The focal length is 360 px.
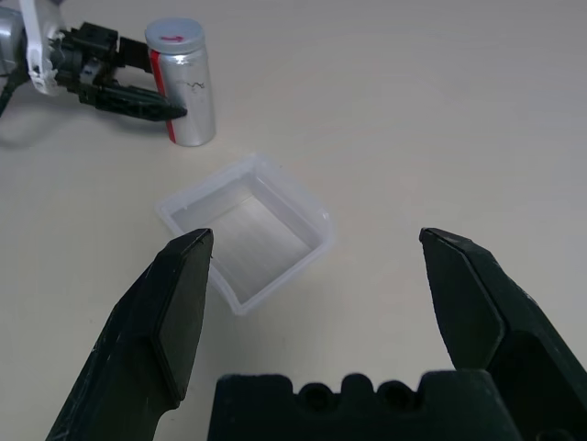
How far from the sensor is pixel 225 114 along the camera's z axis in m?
0.444

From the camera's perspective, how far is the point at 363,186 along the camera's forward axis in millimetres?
379

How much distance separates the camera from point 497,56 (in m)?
0.575

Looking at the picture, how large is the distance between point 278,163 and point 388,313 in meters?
0.194

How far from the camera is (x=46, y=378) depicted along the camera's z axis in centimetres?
24.6

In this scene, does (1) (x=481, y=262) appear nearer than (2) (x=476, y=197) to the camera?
Yes

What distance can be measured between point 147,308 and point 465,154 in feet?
1.396

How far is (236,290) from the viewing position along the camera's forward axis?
0.294 meters

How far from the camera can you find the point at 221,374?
255 mm

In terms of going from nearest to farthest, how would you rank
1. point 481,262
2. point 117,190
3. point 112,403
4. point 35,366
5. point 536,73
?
point 112,403 → point 481,262 → point 35,366 → point 117,190 → point 536,73

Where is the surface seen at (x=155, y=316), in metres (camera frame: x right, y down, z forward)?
(-0.029, 0.021, 0.079)

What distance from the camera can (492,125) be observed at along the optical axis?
458mm

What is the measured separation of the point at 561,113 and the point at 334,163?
34.4cm

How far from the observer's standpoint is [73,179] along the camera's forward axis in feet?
1.201

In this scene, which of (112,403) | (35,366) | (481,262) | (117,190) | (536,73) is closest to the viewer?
(112,403)

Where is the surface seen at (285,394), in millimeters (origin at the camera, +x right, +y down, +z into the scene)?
(0, 29, 60)

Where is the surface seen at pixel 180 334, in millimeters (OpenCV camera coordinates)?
(-27, 29, 91)

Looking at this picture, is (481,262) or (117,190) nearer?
(481,262)

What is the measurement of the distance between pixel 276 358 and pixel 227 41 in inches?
19.60

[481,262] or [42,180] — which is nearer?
[481,262]

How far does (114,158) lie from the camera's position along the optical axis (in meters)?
0.389

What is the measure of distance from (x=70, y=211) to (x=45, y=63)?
5.26 inches

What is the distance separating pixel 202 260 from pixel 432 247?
7.3cm
